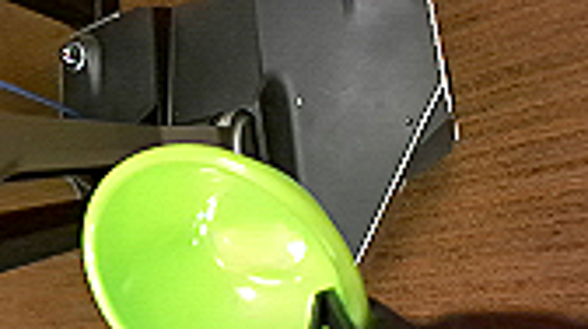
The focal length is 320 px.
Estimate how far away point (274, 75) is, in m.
0.44
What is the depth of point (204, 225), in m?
0.16
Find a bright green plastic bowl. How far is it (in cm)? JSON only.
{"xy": [215, 246], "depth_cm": 16.6}
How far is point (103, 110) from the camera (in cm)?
56.0
